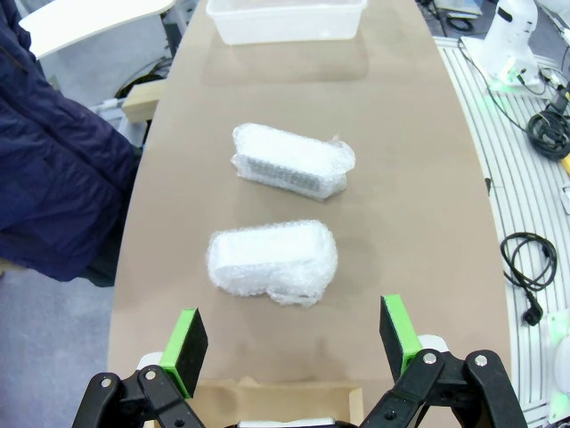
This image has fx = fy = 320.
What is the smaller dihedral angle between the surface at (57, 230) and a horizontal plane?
approx. 75 deg
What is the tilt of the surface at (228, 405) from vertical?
approx. 89 deg
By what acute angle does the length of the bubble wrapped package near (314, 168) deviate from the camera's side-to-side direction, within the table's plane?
approx. 17 deg
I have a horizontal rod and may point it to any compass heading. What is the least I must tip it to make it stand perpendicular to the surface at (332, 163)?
approx. 85 deg
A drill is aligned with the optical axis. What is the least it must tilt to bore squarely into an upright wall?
approx. 66 deg
